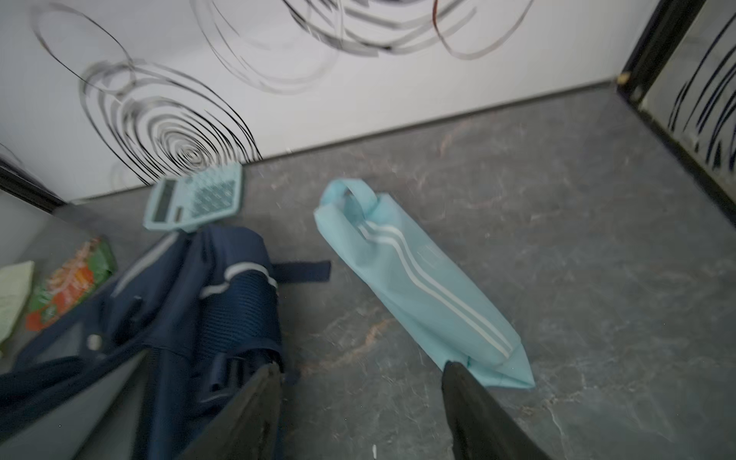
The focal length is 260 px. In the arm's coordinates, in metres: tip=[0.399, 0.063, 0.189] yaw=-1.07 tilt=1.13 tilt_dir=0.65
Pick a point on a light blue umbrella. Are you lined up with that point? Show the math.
Light blue umbrella: pixel (418, 287)
Where the gripper would land, going straight down: (413, 407)
Offset right in the image ≈ 0.022 m
Offset up in the image ≈ 0.078 m
Image right, in the arm's axes = (cos(yaw), sin(yaw)) = (cos(-1.07), sin(-1.07)) = (0.480, -0.877)
Image up, in the arm's axes = (-sin(yaw), cos(yaw)) = (0.877, 0.480)
Move = offset right * image right + offset up * image up = 0.022 * (0.480, -0.877) + 0.078 * (0.877, 0.480) = (0.079, 0.018) m
New position = tip + move = (0.399, 0.063) + (0.079, 0.018) = (0.478, 0.081) m
Length of the move = sqrt(0.079^2 + 0.018^2) = 0.081 m
Lined up (within 0.02 m)? 0.081 >= 0.02, so no
